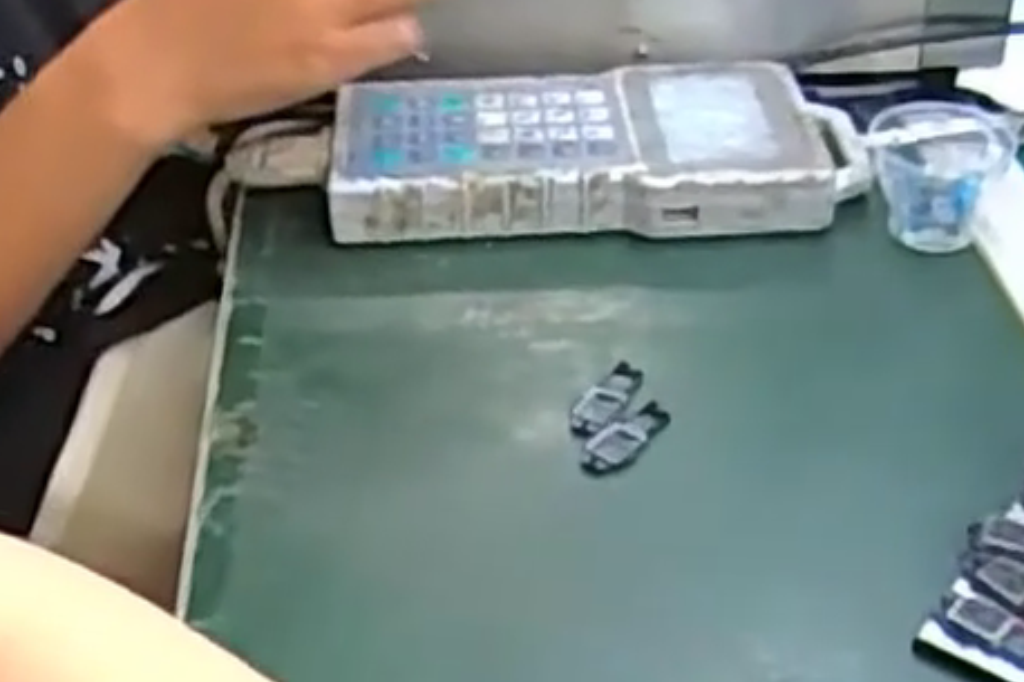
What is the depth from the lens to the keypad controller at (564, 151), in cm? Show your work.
Opposite edges: (329, 162), (865, 148)
True size parallel to the image plane ≈ 23.2 cm
Apparent size = sqrt((865 - 329)^2 + (162 - 148)^2) = 536 px
Focal length ≈ 1570 px
Depth = focal length * true size / apparent size = 1570 * 23.2 / 536 = 68.0 cm
